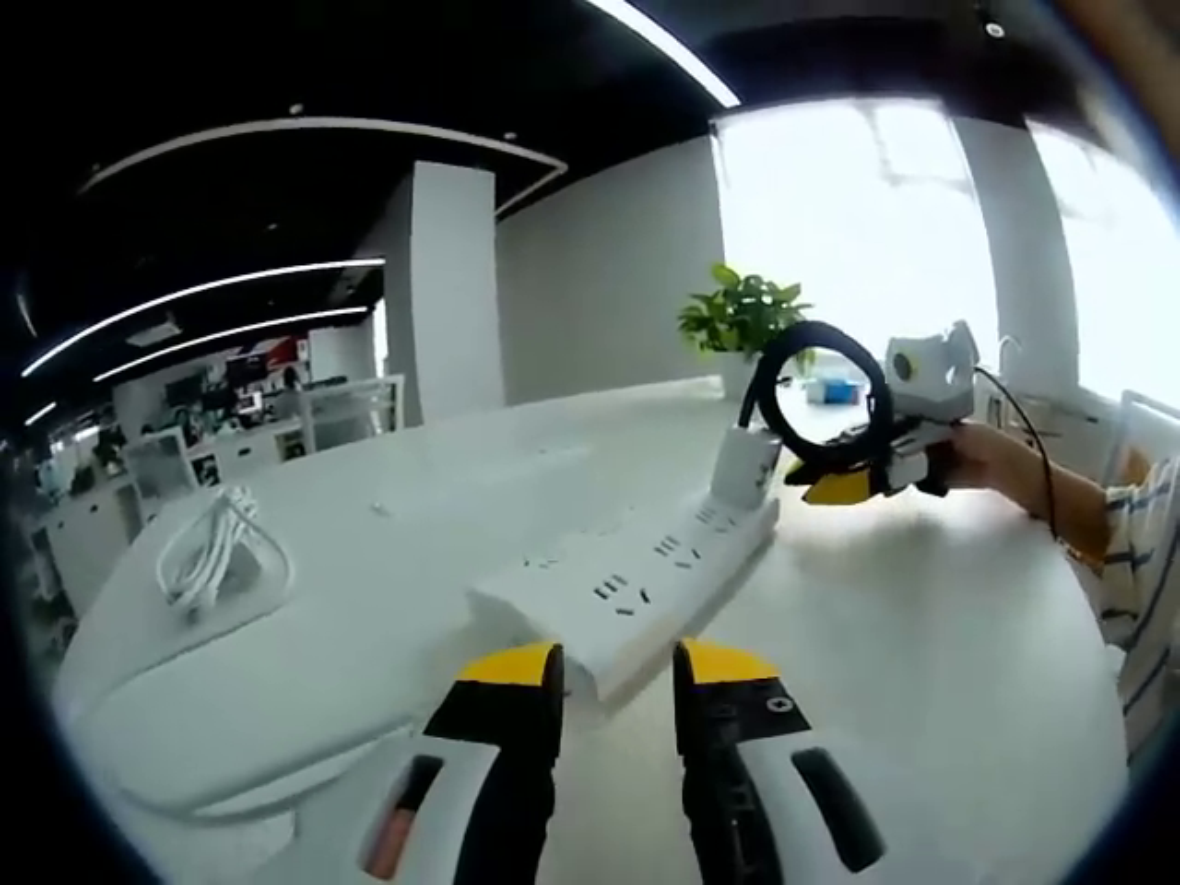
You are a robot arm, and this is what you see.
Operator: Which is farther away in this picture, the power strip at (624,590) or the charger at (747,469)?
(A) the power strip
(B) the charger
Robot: B
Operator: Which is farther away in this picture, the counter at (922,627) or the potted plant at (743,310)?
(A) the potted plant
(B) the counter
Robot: A
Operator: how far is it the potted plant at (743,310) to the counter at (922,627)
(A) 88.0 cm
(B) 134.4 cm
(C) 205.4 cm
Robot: A
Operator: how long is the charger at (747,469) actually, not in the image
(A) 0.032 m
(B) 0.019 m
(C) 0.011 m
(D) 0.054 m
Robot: D
